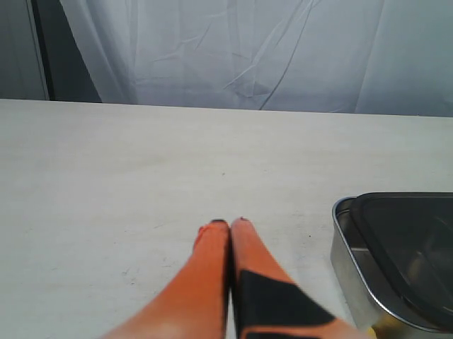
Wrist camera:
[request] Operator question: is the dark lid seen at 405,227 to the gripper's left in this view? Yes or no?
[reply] No
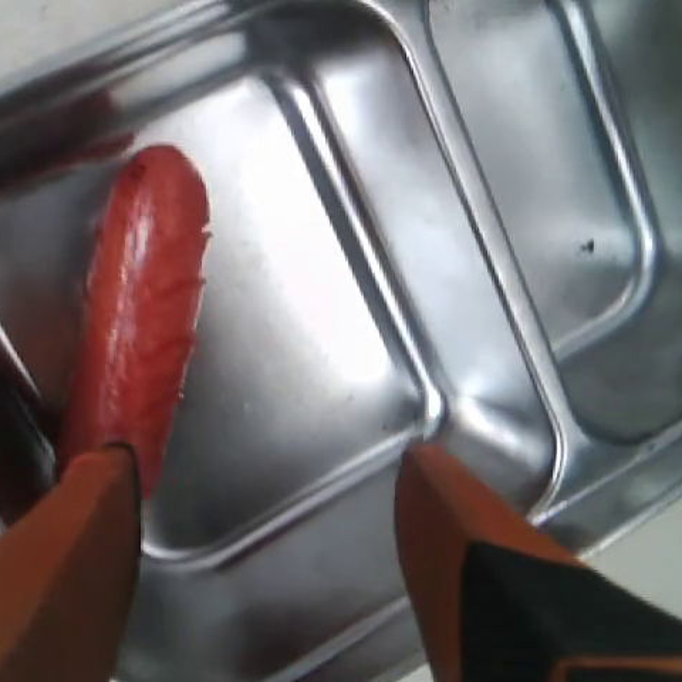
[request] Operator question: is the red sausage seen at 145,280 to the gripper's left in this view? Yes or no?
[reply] Yes
